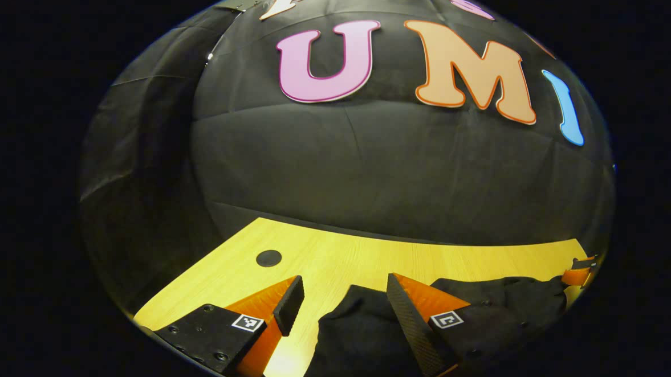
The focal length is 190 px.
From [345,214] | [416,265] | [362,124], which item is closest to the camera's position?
[416,265]

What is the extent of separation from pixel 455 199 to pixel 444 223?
0.236 ft

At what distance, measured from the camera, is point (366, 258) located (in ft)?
0.98

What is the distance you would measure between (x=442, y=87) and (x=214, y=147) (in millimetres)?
652

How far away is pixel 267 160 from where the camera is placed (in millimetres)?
433

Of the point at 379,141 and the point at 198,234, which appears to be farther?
the point at 198,234

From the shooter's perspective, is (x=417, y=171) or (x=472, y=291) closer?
(x=472, y=291)

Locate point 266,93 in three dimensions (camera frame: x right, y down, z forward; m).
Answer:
(-0.188, -0.291, 0.397)

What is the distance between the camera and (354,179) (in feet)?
1.25

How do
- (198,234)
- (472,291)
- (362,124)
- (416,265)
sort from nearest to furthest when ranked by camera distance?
1. (472,291)
2. (416,265)
3. (362,124)
4. (198,234)

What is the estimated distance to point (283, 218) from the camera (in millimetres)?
475

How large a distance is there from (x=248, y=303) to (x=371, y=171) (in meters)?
0.33

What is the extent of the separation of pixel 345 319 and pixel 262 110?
52.0 centimetres

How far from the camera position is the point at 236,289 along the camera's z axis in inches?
8.48

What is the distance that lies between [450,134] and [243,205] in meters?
0.60

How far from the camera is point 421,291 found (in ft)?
0.31

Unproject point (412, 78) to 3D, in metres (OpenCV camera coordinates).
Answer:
(0.149, -0.252, 0.272)

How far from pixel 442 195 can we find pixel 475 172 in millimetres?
98

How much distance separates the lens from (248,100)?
16.48 inches

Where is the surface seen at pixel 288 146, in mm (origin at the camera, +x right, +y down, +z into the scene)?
(-110, -113, 401)

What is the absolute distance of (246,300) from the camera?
8.4cm

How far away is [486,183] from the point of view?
298 millimetres

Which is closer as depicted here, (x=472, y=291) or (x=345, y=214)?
(x=472, y=291)
